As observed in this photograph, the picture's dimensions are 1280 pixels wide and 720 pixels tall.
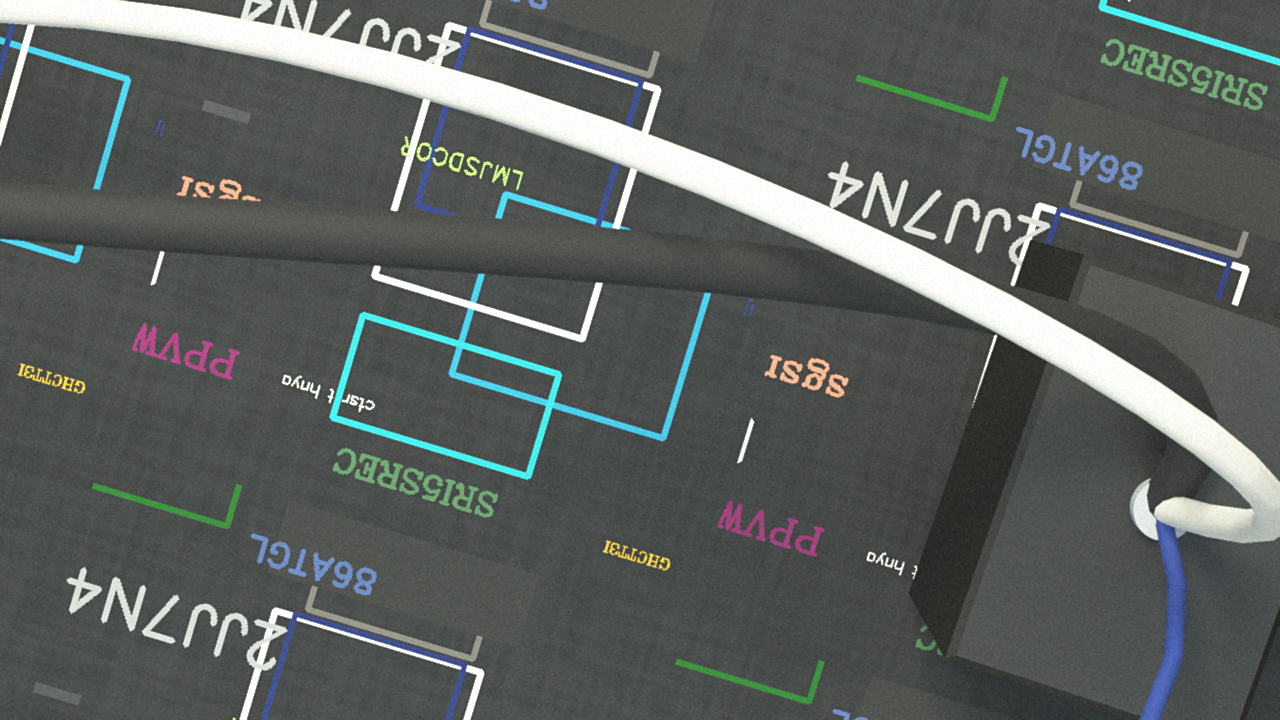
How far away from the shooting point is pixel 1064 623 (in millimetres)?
682

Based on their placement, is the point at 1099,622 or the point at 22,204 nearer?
the point at 22,204

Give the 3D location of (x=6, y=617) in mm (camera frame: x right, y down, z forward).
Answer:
(-182, 74, 786)

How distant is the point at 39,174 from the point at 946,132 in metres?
0.257

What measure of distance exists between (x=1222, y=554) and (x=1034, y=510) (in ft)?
0.158

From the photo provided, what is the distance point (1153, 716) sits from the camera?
2.039 ft

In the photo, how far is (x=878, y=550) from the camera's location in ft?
2.569

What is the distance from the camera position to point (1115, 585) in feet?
2.235

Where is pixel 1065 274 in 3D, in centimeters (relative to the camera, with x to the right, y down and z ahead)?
(10.8, -2.2, 69.4)

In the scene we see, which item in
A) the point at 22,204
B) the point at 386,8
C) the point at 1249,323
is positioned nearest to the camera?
the point at 22,204

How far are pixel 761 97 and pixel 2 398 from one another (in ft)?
0.762

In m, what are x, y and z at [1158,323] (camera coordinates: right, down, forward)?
(0.128, -0.009, 0.676)

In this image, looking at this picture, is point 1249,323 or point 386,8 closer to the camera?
point 1249,323

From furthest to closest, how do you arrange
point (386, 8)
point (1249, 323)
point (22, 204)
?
point (386, 8)
point (1249, 323)
point (22, 204)

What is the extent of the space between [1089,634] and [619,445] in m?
0.160

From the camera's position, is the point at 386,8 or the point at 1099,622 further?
the point at 386,8

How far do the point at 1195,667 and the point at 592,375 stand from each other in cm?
19.4

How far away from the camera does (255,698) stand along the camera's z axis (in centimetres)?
78.7

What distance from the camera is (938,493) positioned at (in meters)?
0.782

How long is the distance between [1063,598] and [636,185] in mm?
178

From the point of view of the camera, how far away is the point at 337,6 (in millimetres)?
771

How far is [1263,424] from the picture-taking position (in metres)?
0.678

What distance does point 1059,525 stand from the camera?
26.77 inches
